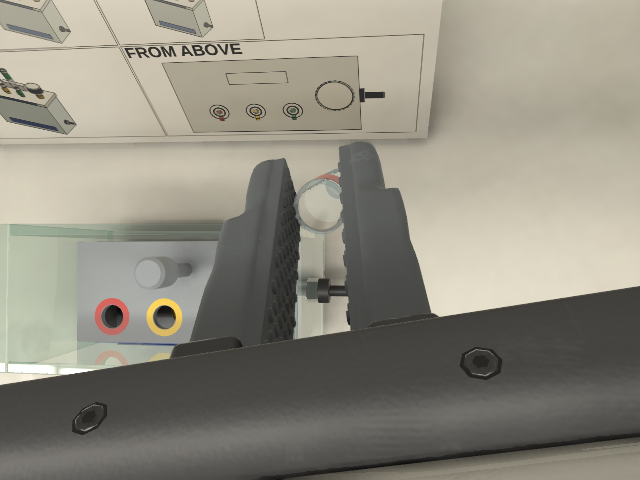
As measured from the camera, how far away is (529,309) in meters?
0.06

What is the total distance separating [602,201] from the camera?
37.4 centimetres

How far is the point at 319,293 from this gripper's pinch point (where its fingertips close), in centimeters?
21.2

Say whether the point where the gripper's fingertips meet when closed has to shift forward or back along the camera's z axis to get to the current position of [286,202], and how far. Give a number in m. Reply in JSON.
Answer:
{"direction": "back", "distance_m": 0.020}

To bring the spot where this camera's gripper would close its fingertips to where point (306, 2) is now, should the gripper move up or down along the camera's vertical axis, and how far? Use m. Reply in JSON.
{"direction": "up", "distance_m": 0.123}

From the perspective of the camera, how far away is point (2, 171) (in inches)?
17.30

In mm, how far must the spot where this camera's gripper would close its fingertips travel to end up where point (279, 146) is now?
264

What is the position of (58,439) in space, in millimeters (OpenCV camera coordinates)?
(-33, 26, 64)

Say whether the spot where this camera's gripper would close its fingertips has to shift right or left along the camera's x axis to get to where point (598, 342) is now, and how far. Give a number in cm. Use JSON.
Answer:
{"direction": "right", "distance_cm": 3.2}

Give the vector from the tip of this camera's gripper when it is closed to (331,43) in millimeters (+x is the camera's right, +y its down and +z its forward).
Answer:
(8, -108, 167)

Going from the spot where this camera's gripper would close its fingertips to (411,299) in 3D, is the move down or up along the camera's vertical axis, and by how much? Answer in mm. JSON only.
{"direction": "down", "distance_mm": 29}

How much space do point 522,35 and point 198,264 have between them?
11.85 inches

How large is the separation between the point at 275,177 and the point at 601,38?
0.35 m

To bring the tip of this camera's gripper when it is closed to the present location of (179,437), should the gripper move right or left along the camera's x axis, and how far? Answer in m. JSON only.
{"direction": "left", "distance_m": 0.017}

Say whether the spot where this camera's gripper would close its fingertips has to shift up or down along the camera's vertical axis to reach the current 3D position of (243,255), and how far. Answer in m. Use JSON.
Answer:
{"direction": "down", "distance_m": 0.022}

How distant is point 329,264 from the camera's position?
400mm

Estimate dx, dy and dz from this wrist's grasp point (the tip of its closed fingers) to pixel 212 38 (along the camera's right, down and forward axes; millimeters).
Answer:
(-70, -113, 171)

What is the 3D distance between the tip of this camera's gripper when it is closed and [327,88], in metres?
0.22

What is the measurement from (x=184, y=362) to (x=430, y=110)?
0.36 meters

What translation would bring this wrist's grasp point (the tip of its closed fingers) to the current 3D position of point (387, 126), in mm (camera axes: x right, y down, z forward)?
(52, -68, 227)
